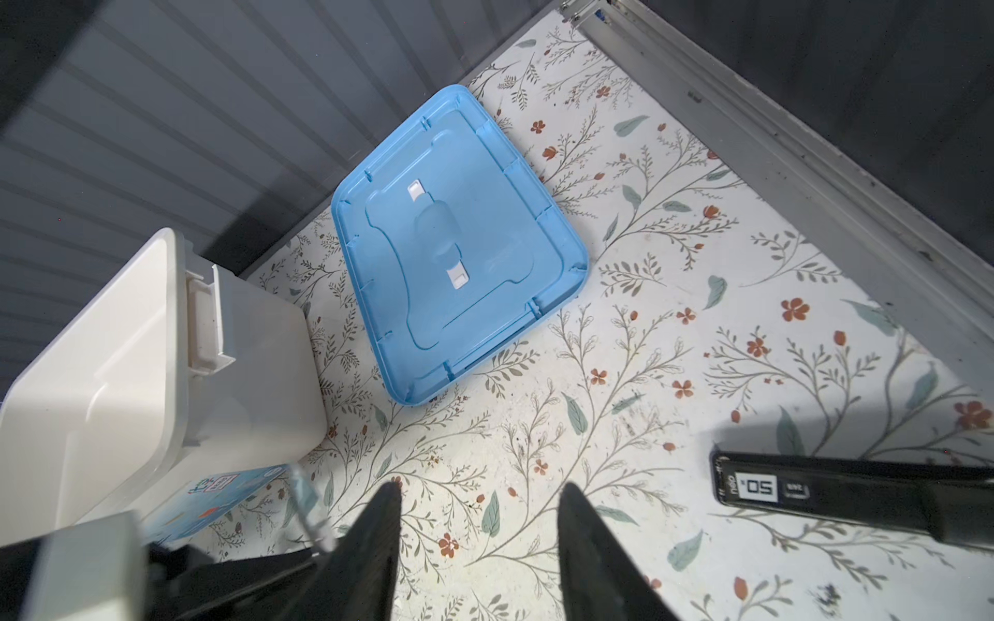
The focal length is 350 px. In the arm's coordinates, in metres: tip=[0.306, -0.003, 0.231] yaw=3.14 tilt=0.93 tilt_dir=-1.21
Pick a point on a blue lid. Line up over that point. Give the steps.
Blue lid: at (464, 251)
Going straight down, the gripper lands at: (593, 466)
Offset right in the picture ≈ -0.113 m
Offset up in the picture ≈ 0.207 m
Picture right, in the arm's axes = (cos(yaw), sin(yaw)) = (cos(3.14), sin(3.14)) = (-1.000, 0.002)
Picture up, in the arm's axes = (-sin(yaw), cos(yaw)) = (-0.002, -1.000)
Move = offset right × picture right + offset up × picture up = -0.113 × (-1.000, 0.002) + 0.207 × (-0.002, -1.000) = (0.113, -0.207) m
Target = tip + move = (0.306, -0.003) + (0.113, -0.207) = (0.419, -0.210) m
Distance to move = √(0.113² + (-0.207)²) = 0.236 m
Lined up already (within 0.02 m)? 0.236 ≥ 0.02, so no
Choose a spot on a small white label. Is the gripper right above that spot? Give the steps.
Small white label: at (757, 486)
Going straight down, the gripper lands at: (593, 466)
Offset right in the picture ≈ 0.099 m
Offset up in the picture ≈ -0.008 m
Picture right, in the arm's axes = (cos(yaw), sin(yaw)) = (cos(3.14), sin(3.14)) = (-1.000, 0.002)
Picture up, in the arm's axes = (-sin(yaw), cos(yaw)) = (-0.002, -1.000)
Move = offset right × picture right + offset up × picture up = 0.099 × (-1.000, 0.002) + (-0.008) × (-0.002, -1.000) = (-0.099, 0.008) m
Target = tip + move = (0.306, -0.003) + (-0.099, 0.008) = (0.207, 0.005) m
Distance to move = √((-0.099)² + 0.008²) = 0.099 m
Lined up (within 0.02 m)? 0.099 ≥ 0.02, so no
